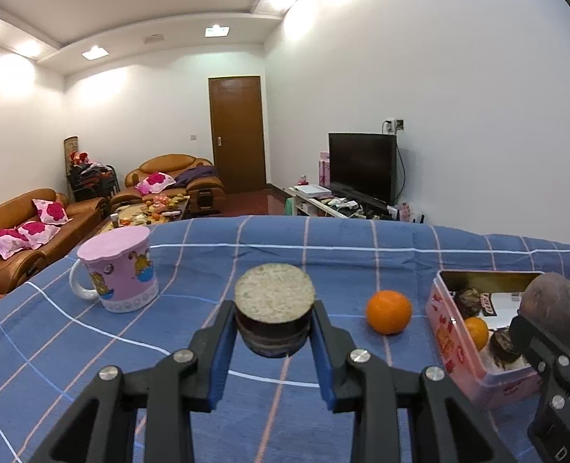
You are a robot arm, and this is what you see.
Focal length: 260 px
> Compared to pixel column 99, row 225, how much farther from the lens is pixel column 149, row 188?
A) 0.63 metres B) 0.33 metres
A
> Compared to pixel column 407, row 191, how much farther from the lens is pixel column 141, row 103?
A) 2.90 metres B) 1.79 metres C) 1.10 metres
B
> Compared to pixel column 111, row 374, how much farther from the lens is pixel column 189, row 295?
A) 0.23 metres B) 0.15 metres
A
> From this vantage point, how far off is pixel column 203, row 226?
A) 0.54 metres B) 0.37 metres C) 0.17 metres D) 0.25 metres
B
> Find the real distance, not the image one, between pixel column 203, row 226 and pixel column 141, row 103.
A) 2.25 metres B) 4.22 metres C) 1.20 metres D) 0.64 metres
B
